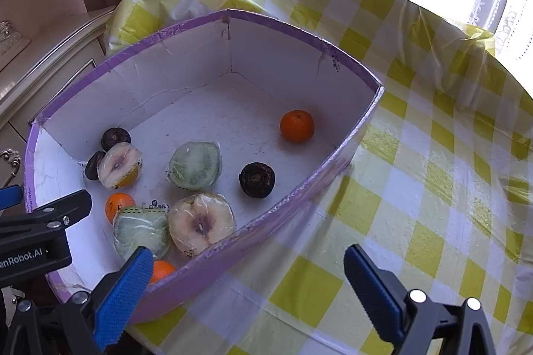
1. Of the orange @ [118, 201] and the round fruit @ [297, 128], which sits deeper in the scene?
round fruit
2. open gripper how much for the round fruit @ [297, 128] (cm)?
4.1
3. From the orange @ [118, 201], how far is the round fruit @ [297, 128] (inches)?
8.7
